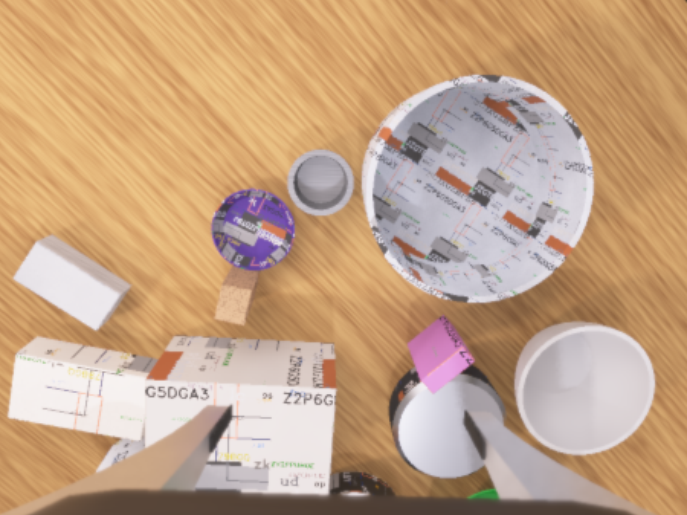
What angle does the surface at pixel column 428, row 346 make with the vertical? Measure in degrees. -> 0 degrees
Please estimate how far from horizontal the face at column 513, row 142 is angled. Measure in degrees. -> 0 degrees
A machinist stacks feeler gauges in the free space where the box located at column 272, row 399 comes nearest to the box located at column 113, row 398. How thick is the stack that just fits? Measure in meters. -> 0.008 metres
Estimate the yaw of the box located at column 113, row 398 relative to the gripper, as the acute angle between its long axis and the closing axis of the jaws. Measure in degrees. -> 12 degrees
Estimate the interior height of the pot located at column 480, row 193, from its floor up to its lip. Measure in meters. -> 0.072 metres
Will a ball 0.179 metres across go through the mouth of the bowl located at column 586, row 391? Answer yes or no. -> no
